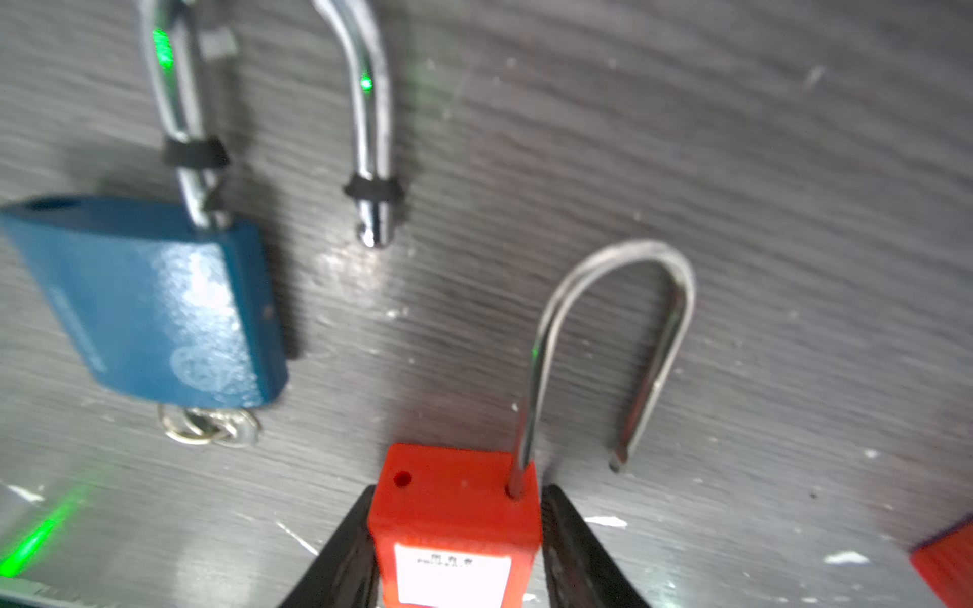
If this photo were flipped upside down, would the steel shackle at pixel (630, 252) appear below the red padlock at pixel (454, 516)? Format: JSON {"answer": "yes"}
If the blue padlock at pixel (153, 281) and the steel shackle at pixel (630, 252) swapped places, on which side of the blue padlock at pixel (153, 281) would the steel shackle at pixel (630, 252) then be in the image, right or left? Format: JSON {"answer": "left"}
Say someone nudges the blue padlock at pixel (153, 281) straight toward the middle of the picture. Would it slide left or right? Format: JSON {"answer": "right"}
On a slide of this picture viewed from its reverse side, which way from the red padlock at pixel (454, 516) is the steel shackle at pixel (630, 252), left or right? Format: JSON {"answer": "left"}
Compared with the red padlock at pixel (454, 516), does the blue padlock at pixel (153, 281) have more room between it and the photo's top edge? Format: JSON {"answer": "no"}
